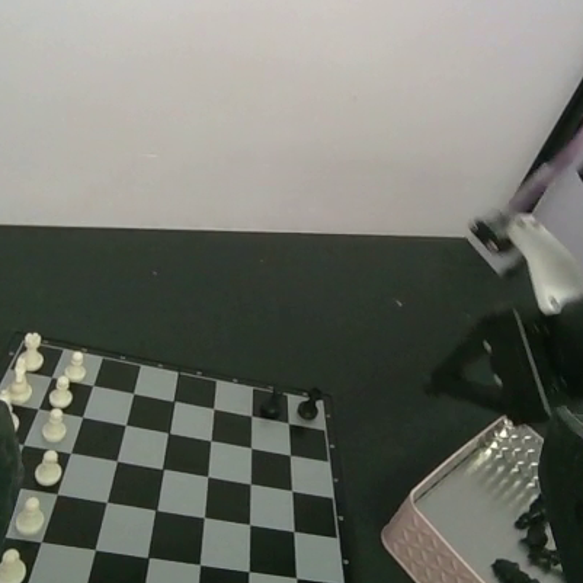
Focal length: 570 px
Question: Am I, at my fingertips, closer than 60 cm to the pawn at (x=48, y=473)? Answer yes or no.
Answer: Yes

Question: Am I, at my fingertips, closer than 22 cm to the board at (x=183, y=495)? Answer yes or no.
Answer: No

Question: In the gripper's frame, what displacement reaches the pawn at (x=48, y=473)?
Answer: 15.2 cm to the left, 21.8 cm down, 19.3 cm forward

